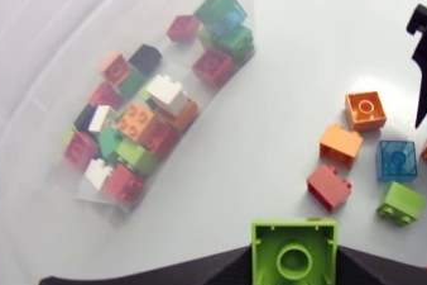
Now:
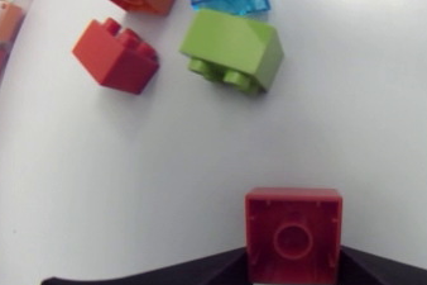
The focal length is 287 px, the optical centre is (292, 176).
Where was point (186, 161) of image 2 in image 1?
hidden
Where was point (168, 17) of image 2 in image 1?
[350, 170]
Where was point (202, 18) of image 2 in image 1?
[394, 186]
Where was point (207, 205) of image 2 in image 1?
hidden
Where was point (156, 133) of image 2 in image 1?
[342, 237]
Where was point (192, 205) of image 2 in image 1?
hidden
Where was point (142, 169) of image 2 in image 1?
hidden
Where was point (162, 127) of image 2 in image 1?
[347, 234]
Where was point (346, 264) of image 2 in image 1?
on the gripper
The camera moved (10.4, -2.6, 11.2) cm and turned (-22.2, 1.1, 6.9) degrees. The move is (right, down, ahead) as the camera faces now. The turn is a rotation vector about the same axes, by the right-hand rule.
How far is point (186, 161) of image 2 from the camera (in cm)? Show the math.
Match in image 1: hidden, so can't triangulate
Estimated depth ≈ 12.7 cm
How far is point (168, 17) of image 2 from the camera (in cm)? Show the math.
Match in image 1: (350, 170)
Lens distortion: too large to triangulate
Estimated depth ≈ 12.1 cm
